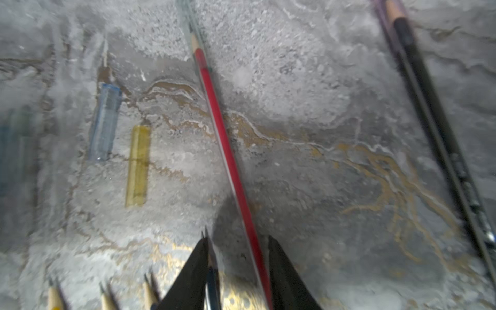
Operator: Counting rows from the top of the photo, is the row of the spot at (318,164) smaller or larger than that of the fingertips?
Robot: smaller
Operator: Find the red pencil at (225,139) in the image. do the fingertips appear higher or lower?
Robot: lower
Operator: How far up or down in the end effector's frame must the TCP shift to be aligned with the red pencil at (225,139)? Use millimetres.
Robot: up: 46
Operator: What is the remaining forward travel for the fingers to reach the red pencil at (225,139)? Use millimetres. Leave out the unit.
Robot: 37
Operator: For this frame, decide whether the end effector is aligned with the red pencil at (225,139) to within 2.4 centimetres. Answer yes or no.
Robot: no
